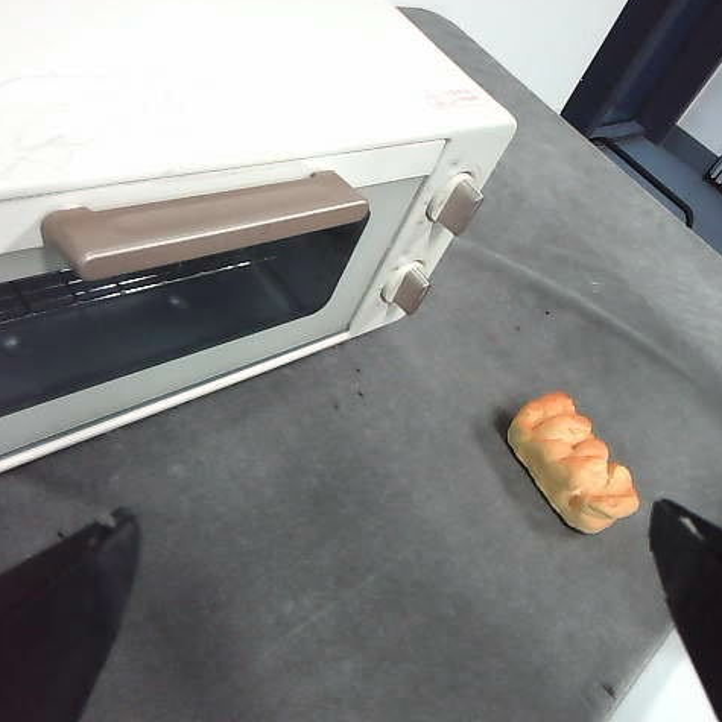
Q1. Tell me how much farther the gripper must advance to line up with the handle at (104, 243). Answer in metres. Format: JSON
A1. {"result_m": 0.131}

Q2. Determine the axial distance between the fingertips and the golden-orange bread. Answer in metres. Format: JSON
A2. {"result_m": 0.307}

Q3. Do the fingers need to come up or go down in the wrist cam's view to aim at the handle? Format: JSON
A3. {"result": "up"}

